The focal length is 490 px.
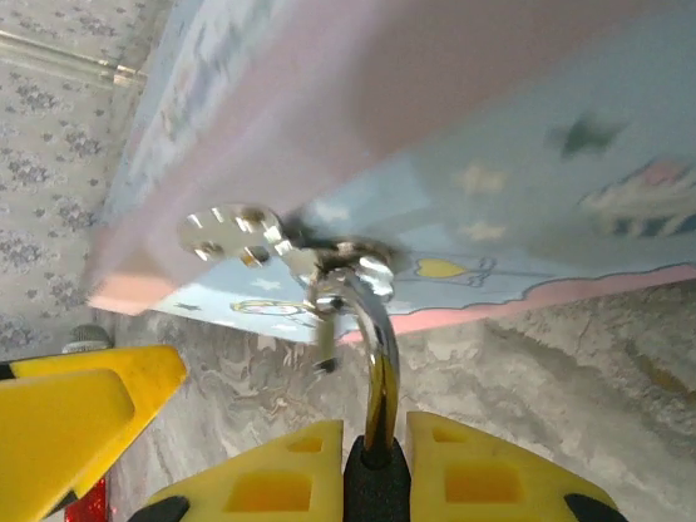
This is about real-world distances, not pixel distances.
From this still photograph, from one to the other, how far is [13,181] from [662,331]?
81.7cm

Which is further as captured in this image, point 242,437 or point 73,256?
point 73,256

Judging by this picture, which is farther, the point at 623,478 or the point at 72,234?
the point at 72,234

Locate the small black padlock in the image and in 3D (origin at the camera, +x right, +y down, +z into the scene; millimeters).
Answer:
(376, 501), at (4, 35, 71)

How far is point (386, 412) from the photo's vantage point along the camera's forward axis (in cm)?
8.1

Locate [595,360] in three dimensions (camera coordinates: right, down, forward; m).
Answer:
(0.061, 0.025, 0.117)

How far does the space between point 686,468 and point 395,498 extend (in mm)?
71

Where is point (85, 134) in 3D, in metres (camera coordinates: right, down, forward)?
(-0.405, -0.195, 0.769)

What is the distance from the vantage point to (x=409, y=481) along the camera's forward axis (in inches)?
3.00

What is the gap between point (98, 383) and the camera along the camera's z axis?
0.123 metres

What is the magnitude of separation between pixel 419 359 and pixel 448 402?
0.018 m

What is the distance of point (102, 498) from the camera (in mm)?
530

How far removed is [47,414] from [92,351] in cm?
9.1

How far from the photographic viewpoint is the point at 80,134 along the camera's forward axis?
76.4cm

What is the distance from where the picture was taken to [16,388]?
0.110 meters

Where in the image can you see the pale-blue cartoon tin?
(569, 106)

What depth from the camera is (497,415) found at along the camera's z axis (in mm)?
140

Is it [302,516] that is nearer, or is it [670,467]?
[302,516]

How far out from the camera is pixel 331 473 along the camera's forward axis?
71 mm
